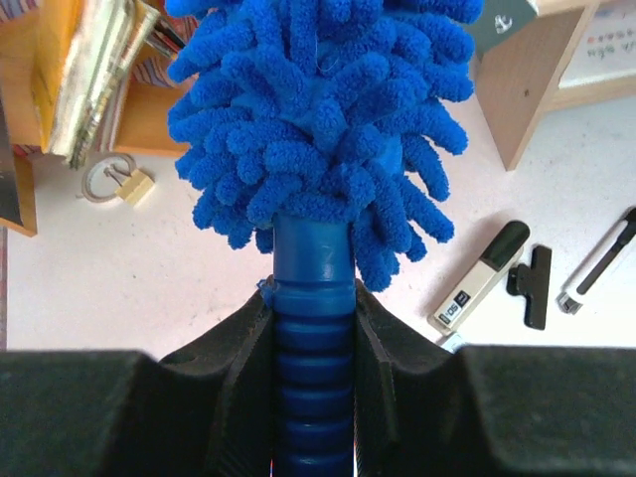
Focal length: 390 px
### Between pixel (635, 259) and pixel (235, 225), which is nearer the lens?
Pixel (235, 225)

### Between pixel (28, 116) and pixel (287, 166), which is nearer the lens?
Pixel (287, 166)

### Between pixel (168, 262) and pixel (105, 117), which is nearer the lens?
Pixel (105, 117)

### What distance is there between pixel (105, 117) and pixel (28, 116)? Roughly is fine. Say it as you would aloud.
One hundred twenty-two millimetres

